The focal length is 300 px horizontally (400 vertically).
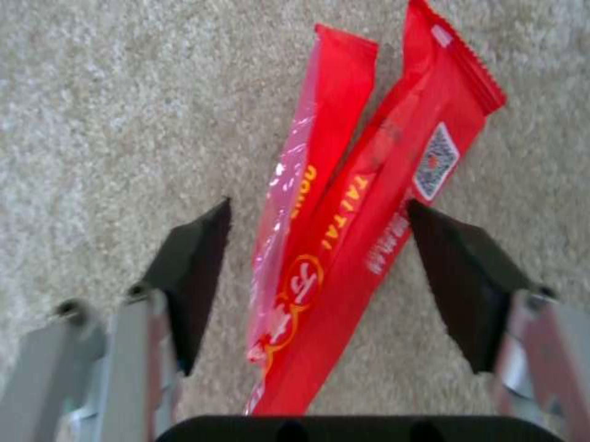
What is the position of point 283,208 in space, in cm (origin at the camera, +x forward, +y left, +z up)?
(14.8, 0.6, 0.5)

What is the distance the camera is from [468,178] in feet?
0.485

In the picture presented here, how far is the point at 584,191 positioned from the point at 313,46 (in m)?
0.138

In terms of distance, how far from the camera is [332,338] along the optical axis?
143 millimetres

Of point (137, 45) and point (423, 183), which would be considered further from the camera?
point (137, 45)

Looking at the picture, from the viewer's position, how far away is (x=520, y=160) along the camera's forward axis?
0.467ft

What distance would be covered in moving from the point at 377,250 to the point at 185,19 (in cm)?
15.9

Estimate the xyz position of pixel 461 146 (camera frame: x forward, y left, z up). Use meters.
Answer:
(0.137, -0.077, 0.026)

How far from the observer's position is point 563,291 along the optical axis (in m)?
0.135

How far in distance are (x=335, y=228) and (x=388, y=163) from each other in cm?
3.3

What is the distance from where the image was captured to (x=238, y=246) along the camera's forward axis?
170 mm

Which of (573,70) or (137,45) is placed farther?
(137,45)

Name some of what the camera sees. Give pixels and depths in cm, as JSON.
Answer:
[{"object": "red wrapper", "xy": [357, 226], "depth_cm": 13.8}]

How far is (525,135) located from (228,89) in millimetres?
158

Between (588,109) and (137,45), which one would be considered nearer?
(588,109)

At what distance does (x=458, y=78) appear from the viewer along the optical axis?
0.132 m

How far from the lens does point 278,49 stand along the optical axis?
174 mm

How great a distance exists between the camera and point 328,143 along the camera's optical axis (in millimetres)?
148
